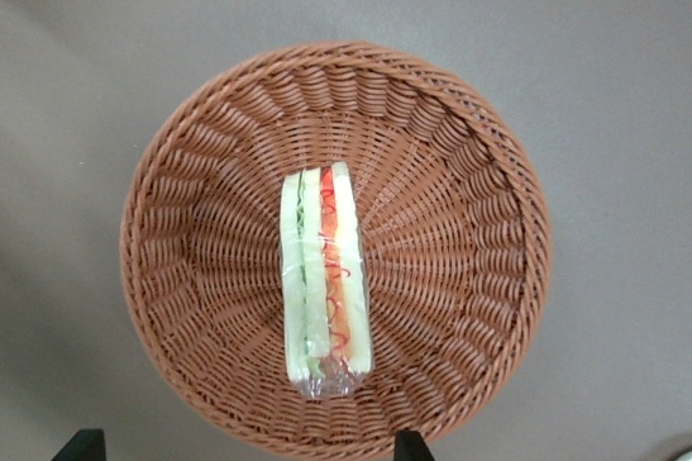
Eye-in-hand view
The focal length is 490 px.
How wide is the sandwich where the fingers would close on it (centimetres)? 5.0 centimeters.
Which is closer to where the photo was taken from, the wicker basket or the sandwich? The sandwich.
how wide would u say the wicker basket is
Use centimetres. 28.9 centimeters.
